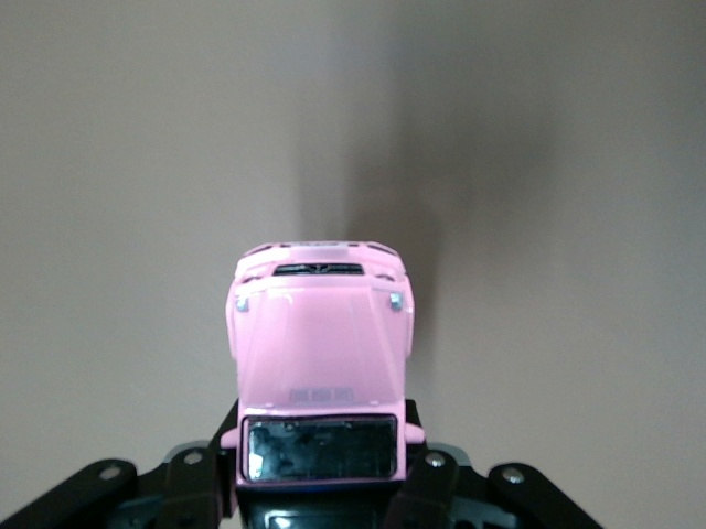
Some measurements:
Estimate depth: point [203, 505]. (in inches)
I'd say 3.6 inches.
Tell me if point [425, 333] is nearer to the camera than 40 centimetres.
Yes
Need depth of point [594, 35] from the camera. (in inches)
It's roughly 9.2 inches from the lens.
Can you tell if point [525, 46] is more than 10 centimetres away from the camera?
Yes
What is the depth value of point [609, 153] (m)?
About 0.244 metres.
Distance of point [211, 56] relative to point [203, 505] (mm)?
approx 234 millimetres
